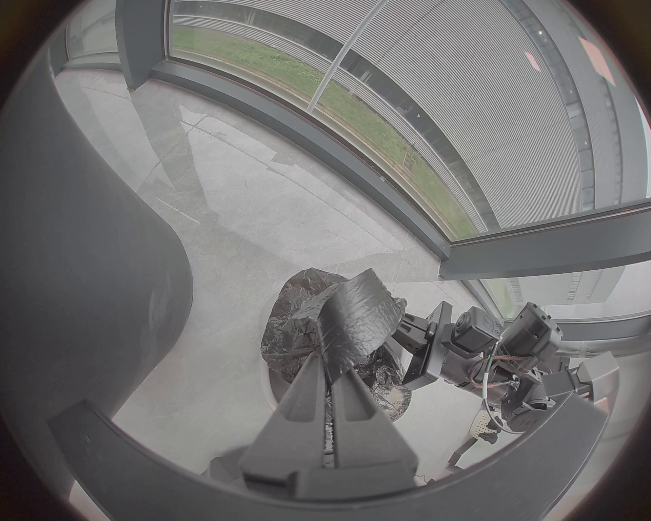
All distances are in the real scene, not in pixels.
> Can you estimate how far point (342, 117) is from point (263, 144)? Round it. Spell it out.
Twenty-five centimetres
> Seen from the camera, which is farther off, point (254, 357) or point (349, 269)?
Point (349, 269)
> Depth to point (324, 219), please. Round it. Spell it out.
Forty-eight centimetres
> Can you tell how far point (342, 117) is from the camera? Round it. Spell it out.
Forty-three centimetres
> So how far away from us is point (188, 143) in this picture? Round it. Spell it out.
Thirty-three centimetres
